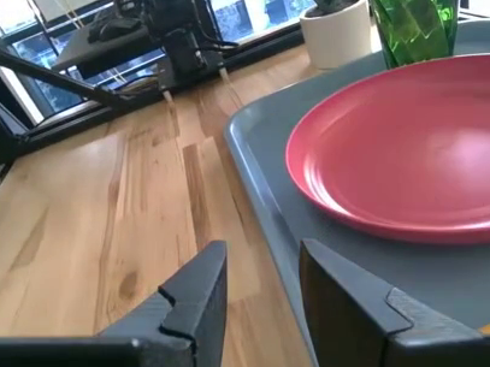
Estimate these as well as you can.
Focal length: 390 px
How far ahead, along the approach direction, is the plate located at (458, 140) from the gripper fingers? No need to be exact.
23 cm
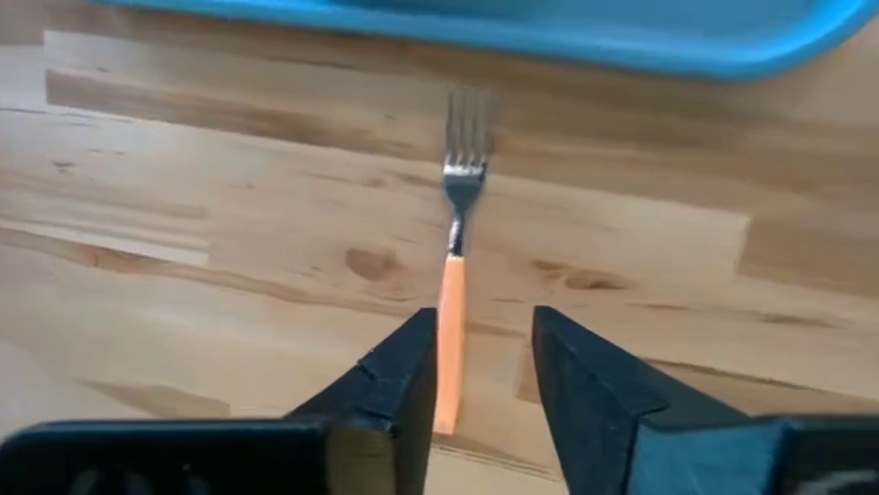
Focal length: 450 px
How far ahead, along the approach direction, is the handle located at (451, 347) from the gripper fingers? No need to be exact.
14 cm
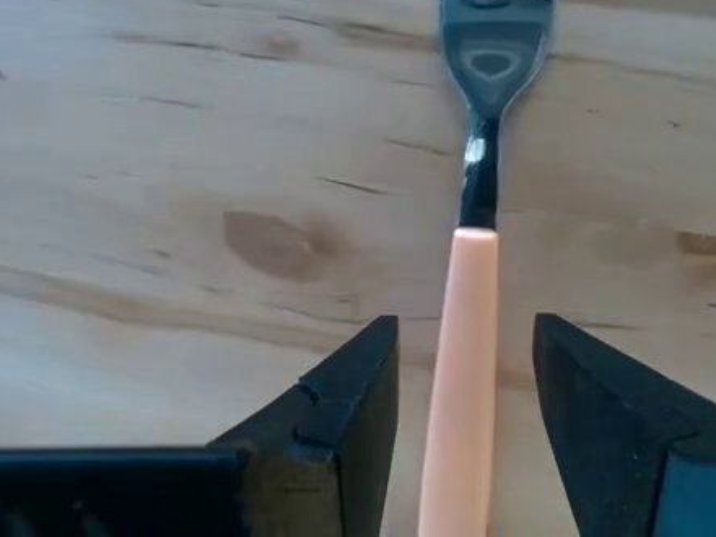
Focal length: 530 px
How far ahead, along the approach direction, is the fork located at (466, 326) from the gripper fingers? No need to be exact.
2 cm
